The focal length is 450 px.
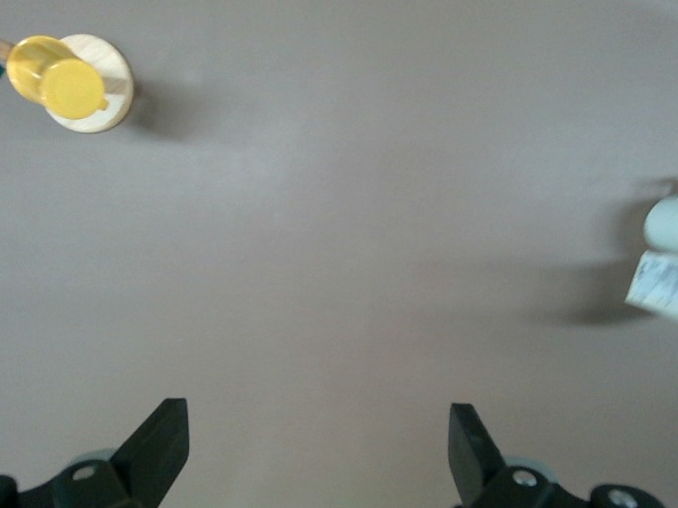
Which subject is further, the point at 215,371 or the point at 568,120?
the point at 215,371

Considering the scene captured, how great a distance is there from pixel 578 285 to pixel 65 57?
701 mm

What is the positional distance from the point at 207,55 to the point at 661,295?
68.3 cm

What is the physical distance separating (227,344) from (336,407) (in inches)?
7.43

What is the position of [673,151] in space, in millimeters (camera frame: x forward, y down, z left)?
(590, -139, -454)

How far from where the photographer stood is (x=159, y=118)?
0.63 metres

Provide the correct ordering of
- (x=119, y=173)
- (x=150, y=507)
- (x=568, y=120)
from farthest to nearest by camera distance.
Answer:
(x=119, y=173) > (x=568, y=120) > (x=150, y=507)

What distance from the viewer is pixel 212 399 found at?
676 millimetres

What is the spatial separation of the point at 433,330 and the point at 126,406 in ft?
1.59

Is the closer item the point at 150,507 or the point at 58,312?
the point at 150,507

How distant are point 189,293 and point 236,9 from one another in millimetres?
402

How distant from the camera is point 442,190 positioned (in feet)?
2.02

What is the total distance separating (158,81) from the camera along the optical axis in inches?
24.48

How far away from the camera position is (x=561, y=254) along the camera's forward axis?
617 millimetres

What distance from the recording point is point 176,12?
0.61 metres

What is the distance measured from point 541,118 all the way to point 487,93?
81mm

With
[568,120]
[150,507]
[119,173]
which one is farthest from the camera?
[119,173]

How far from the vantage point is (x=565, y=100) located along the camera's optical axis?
59.1 centimetres

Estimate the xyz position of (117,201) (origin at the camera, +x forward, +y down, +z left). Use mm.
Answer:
(647, -76, 321)

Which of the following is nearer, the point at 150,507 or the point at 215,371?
the point at 150,507

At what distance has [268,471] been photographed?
686mm

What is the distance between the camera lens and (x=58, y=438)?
27.54 inches

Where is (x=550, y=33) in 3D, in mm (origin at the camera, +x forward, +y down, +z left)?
(582, -292, -280)
